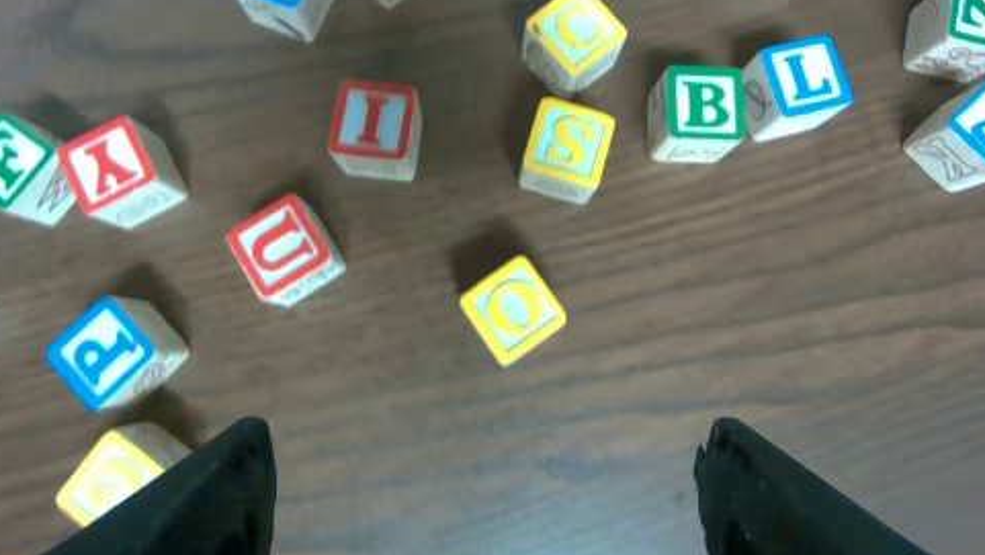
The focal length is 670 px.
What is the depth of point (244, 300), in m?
0.271
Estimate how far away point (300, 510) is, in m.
0.255
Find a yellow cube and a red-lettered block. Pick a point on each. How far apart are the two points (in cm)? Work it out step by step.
Yellow cube: pixel (510, 306), depth: about 24.1 cm
Red-lettered block: pixel (119, 166), depth: about 25.0 cm
Difference in the image plane: about 15.6 cm
Depth difference = 25.0 - 24.1 = 0.9 cm
Total distance = sqrt(difference in the image plane^2 + depth difference^2) = sqrt(15.6^2 + 0.9^2) = 15.6 cm
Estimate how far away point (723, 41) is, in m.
0.295
